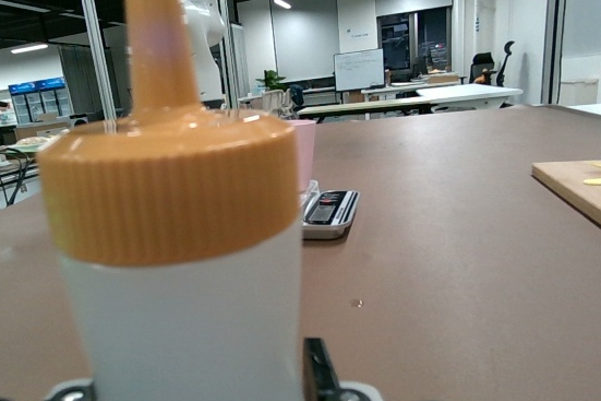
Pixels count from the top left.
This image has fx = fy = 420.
Operator: If a strip of tape covers one side edge of the picture far enough to hide the pink cup but not the bottle at (170, 200), which edge is it on: right or left?
Robot: Right.
Operator: Suppose the photo is turned upside down. Does the pink cup end up nearer the bottom than the bottle at (170, 200)?
Robot: Yes.
Operator: If the bottle at (170, 200) and the pink cup swapped places, would the bottle at (170, 200) end up farther from the camera than it is now?
Robot: Yes.
Operator: Along the camera's left-right direction, which way would the bottle at (170, 200) have to move to get closer to the pink cup: right or left?
Robot: Right.
Operator: After applying np.flipud to the image, which would appear lower, the pink cup or the bottle at (170, 200)?
Robot: The pink cup.
